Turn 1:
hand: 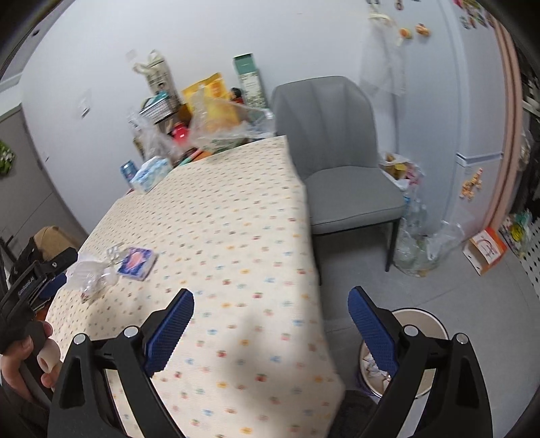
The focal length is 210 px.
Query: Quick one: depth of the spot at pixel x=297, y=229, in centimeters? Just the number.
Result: 28.0
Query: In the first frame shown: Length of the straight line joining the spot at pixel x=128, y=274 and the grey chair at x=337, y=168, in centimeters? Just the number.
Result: 95.0
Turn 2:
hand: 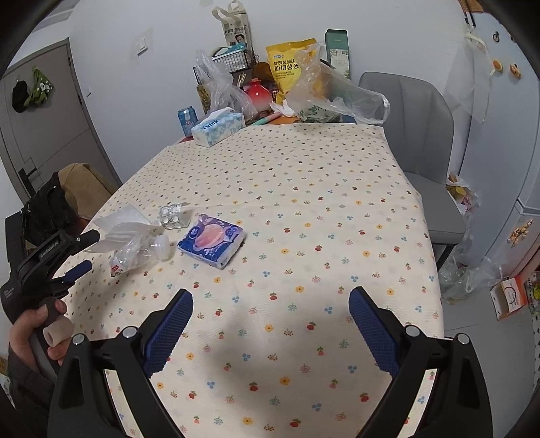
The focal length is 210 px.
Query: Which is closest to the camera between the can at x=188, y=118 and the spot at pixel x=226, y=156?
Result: spot at pixel x=226, y=156
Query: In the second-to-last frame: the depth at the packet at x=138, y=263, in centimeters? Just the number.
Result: 28.3
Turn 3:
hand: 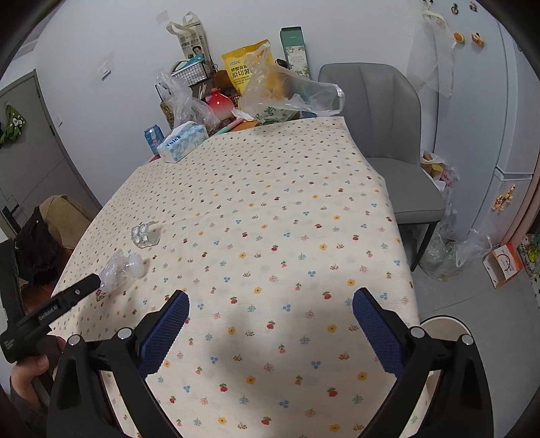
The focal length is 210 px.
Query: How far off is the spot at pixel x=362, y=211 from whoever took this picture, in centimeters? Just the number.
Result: 23.4
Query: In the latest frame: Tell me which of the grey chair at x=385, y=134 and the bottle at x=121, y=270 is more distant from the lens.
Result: grey chair
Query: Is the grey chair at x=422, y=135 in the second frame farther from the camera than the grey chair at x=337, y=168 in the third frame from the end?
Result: No
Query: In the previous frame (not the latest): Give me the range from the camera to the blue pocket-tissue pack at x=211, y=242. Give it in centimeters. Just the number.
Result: 23.0
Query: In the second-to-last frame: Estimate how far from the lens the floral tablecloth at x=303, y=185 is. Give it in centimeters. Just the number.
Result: 30.8
